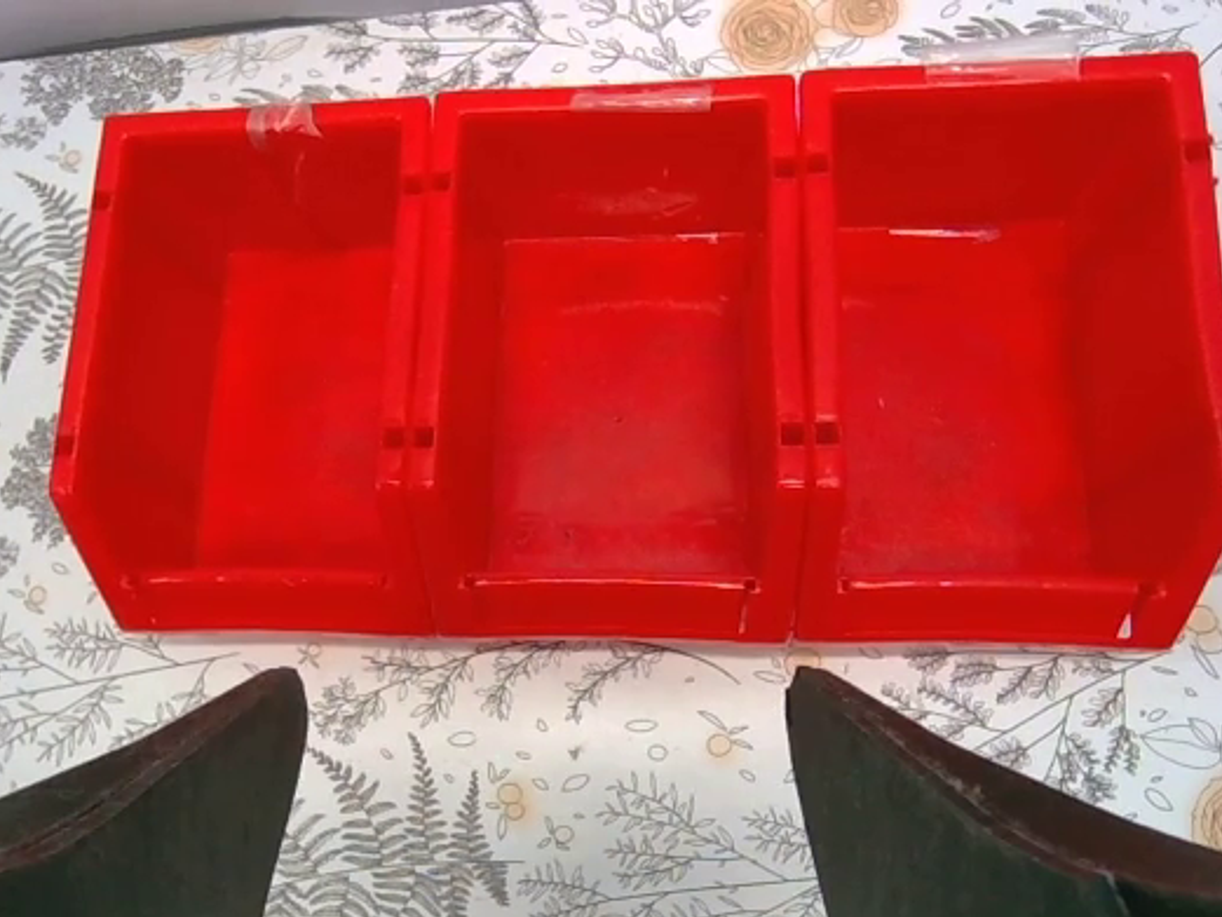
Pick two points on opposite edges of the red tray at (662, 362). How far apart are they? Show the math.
Real size ≈ 17.9 cm
Edges: (652, 87), (652, 636)
Apparent size = 636 - 87 = 549 px
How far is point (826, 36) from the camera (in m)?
0.383
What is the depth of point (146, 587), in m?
0.324
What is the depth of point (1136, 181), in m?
0.299
